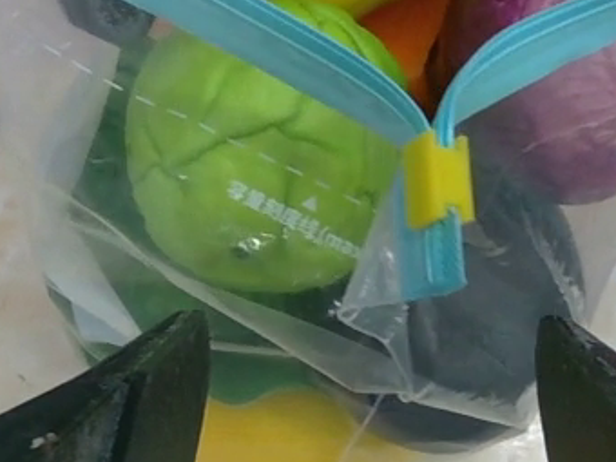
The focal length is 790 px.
### depth from camera for the point at [169, 218]
6.4 inches

### Give me the depth of the point at [118, 28].
5.9 inches

### Please compute the straight-line distance between the point at [200, 67] and the point at [169, 361].
2.3 inches

### Report the depth value at the point at [604, 129].
6.8 inches

### How much extra distance from the camera does the point at [334, 151] have compared with the point at [263, 28]?
1.3 inches

